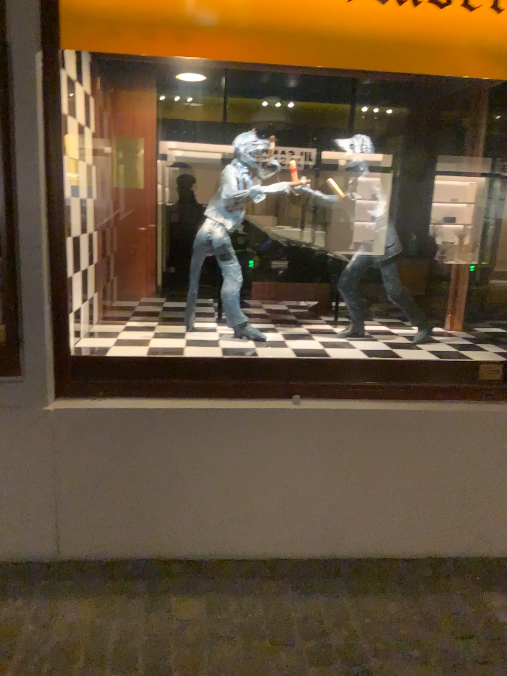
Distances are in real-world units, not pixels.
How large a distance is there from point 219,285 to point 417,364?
3.05 ft

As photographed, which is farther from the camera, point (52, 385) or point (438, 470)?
point (438, 470)

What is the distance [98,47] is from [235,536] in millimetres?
1900

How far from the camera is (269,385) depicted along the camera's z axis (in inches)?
89.6

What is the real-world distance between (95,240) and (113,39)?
3.87 ft

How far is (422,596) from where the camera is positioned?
83.1 inches

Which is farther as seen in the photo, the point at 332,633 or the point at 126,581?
the point at 126,581

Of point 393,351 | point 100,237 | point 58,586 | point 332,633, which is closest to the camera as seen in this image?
point 332,633

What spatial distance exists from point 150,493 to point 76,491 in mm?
280

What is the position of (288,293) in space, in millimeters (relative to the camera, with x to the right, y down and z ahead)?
(244, -258, 3869)

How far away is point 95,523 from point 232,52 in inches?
71.8

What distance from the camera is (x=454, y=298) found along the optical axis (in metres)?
2.98

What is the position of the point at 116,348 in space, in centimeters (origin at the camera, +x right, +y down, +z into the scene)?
(-54, 7, 225)

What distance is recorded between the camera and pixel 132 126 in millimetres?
2875

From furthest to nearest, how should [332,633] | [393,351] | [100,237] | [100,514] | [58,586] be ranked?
1. [100,237]
2. [393,351]
3. [100,514]
4. [58,586]
5. [332,633]

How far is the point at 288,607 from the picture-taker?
2.01 m

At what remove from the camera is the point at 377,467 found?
227 centimetres

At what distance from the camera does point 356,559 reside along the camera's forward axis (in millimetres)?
2314

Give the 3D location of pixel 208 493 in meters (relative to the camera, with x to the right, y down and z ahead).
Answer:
(-0.17, 0.64, 2.22)

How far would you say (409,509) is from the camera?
233 cm

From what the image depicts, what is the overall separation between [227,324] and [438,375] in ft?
3.08

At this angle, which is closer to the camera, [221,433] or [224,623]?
[224,623]

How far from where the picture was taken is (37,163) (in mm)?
1894
